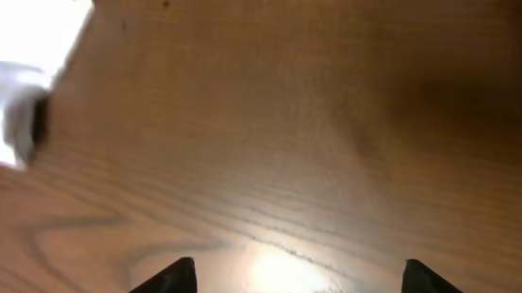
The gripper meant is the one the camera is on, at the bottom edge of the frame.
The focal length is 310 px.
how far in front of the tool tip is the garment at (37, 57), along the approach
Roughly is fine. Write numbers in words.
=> nineteen centimetres
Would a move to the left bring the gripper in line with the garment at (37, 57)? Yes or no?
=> yes
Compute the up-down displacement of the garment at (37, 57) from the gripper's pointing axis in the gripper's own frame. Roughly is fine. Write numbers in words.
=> up by five centimetres
